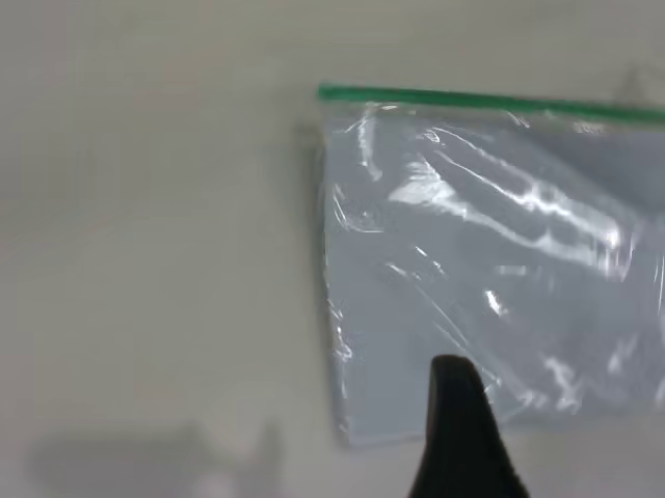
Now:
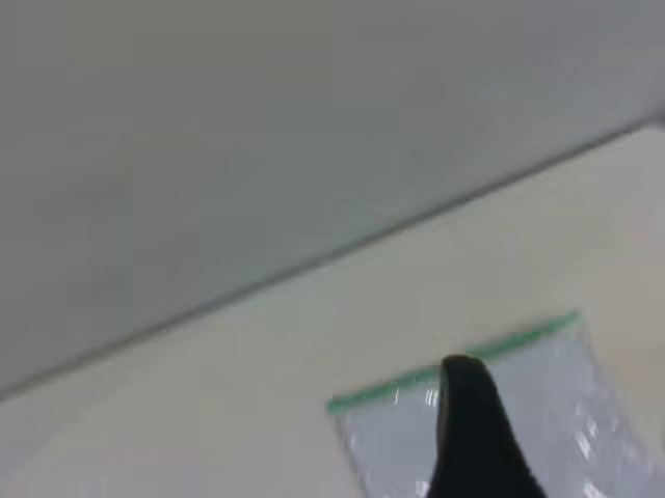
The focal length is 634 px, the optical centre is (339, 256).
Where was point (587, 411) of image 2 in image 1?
out of view
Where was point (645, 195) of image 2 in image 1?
out of view
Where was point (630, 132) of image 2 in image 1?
out of view
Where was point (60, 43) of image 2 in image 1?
out of view
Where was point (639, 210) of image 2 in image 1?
out of view
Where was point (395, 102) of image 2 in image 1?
out of view
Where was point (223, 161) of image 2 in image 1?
out of view
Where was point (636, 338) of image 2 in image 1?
out of view
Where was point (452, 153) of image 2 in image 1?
out of view
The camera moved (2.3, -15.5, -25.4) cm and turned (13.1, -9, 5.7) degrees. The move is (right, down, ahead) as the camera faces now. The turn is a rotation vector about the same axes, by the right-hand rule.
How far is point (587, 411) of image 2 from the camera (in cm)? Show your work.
Match in image 1: out of view, so can't triangulate
Depth: about 50.2 cm
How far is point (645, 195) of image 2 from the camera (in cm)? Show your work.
Match in image 1: out of view, so can't triangulate
Depth: about 64.3 cm
